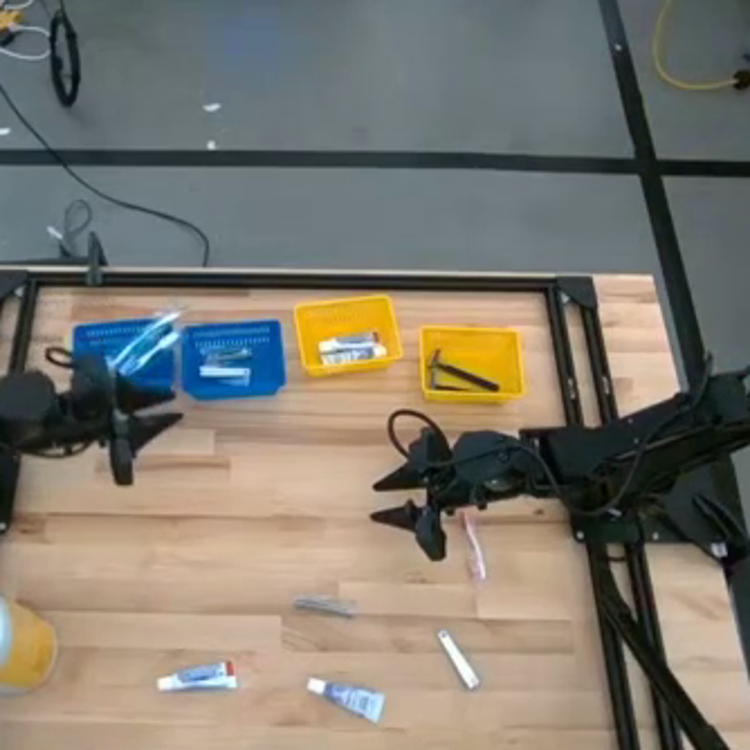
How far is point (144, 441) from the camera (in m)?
0.88
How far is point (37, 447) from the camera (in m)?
0.83
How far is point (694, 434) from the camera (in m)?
0.74
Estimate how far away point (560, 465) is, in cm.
82.2
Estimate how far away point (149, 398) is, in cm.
90.7
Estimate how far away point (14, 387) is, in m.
0.76
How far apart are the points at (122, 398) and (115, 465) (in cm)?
12.1
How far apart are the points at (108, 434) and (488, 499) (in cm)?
46.7
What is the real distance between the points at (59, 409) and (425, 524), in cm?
45.3
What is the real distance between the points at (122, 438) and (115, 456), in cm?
2.3
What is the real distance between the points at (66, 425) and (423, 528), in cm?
43.6
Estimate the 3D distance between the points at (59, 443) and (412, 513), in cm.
43.4
